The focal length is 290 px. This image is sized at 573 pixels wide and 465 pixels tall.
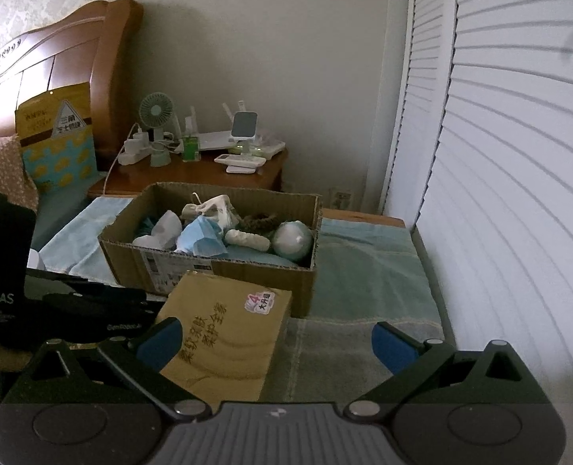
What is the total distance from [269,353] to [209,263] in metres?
0.104

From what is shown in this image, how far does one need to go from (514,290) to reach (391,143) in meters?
0.745

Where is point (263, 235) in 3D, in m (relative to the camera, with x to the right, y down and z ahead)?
(-0.024, 0.004, 0.314)

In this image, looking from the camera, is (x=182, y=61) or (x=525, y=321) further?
(x=182, y=61)

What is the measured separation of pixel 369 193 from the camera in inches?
38.28

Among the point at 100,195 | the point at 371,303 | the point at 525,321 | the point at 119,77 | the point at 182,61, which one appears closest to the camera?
the point at 525,321

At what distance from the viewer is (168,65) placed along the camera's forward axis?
2.714 feet

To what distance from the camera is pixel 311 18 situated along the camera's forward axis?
0.712 m

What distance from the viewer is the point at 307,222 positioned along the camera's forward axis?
362 mm

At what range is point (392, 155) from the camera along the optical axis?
0.833 metres

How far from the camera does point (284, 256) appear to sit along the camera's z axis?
31.2cm

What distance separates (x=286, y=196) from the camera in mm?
353

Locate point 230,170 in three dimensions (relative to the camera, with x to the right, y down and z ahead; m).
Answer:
(-0.140, -0.158, 0.727)

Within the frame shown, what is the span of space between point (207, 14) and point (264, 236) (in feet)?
2.794

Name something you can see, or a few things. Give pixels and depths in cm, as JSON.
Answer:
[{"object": "tan box", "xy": [225, 338], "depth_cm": 18.7}]

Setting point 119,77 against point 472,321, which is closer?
point 472,321

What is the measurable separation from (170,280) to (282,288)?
0.114 metres

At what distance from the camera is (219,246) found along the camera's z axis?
0.851 ft
